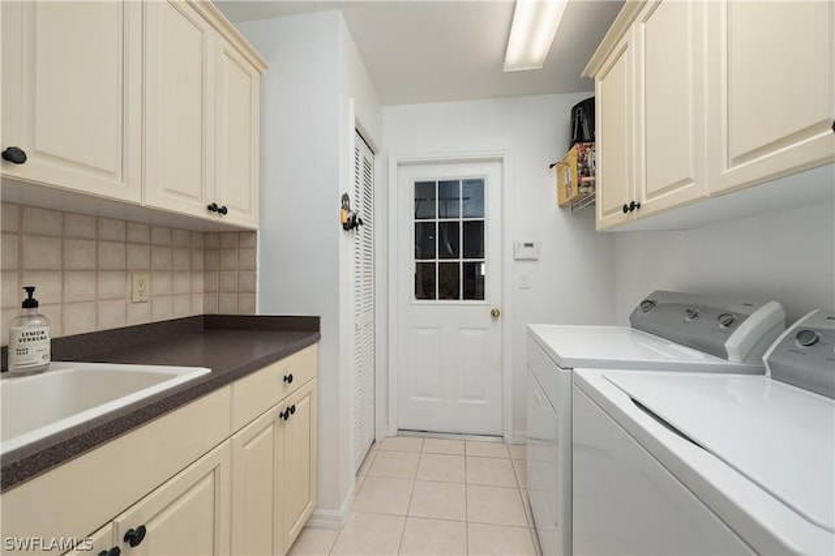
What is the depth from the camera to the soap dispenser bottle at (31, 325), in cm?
96.0
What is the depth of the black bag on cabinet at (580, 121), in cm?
217.2
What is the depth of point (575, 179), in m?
2.057
